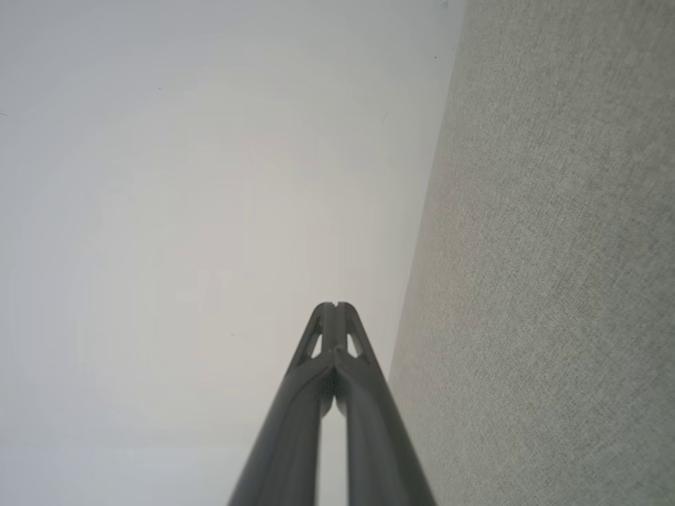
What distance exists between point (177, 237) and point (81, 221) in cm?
15.2

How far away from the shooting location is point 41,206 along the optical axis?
52.8 cm

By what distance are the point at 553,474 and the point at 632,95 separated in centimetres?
17.7

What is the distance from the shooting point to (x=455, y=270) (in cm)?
28.7

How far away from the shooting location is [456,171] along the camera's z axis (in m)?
0.288

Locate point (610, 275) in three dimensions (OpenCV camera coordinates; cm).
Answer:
(11.1, 0.9, 14.0)

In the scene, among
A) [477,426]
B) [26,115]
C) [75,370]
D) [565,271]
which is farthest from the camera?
[75,370]

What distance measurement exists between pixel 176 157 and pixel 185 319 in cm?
29.0

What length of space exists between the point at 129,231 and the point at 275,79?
0.337 meters

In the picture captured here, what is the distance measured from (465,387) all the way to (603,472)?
0.399 feet

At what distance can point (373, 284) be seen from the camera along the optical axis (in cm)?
63.0

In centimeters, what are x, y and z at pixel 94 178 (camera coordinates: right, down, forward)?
(-37.5, -11.5, 52.2)

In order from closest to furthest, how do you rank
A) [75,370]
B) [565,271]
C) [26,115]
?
1. [565,271]
2. [26,115]
3. [75,370]

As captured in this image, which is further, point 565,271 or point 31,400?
point 31,400

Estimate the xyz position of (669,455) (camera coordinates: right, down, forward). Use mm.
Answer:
(117, 72, 118)

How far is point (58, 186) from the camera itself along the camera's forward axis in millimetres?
520

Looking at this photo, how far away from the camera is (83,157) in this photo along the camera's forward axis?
20.03 inches

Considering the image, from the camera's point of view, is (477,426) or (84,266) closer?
(477,426)

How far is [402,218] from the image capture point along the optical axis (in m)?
0.579

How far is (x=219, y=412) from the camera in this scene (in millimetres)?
721

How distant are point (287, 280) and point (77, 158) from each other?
375mm

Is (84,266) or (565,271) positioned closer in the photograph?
(565,271)

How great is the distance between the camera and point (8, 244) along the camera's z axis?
1.786ft
